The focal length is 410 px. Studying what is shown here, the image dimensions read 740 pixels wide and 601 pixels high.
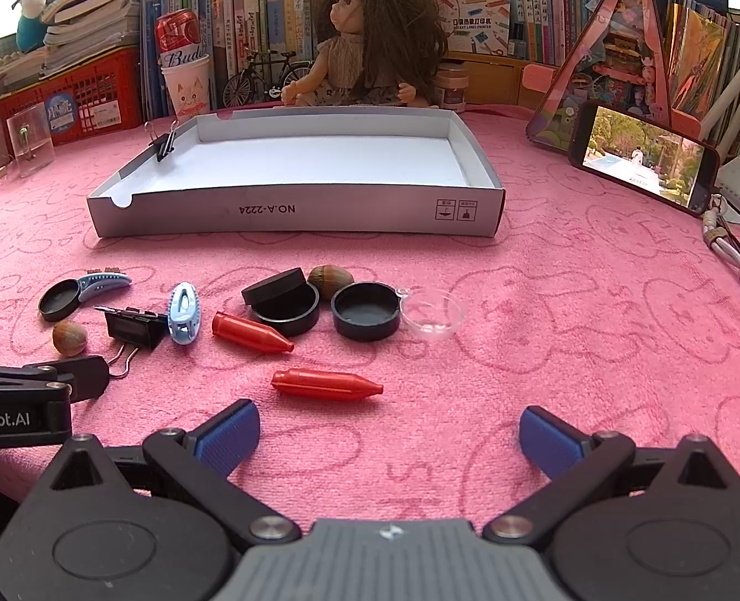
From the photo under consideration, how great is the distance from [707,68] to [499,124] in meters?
0.42

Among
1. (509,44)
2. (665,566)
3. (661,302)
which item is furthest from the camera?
(509,44)

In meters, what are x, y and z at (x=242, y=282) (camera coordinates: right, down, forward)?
(-0.074, -0.011, 0.230)

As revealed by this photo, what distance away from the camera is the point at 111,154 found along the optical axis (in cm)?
46.2

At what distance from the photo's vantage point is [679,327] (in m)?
0.20

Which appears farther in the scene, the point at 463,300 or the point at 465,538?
the point at 463,300

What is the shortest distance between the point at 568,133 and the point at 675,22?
369 mm

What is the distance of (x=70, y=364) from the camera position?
14.1cm

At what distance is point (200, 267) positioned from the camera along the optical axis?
0.786ft

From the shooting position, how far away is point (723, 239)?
10.58 inches

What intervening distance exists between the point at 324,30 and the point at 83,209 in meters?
0.41

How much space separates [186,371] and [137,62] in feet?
2.15

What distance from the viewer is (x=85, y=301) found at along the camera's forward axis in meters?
0.21

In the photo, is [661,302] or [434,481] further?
[661,302]

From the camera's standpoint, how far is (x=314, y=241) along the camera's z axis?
0.26 meters

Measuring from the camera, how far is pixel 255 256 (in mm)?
249

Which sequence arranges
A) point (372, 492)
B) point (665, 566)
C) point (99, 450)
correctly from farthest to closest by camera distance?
point (372, 492)
point (99, 450)
point (665, 566)

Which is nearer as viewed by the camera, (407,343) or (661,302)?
(407,343)

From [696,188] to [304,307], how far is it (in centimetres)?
40.4

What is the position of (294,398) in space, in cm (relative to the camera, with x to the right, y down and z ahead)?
(-3.2, 4.1, 16.7)

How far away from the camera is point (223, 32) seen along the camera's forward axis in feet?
1.79

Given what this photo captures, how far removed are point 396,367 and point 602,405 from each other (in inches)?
3.79

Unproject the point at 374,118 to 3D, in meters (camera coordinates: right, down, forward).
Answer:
(0.004, -0.202, 0.426)
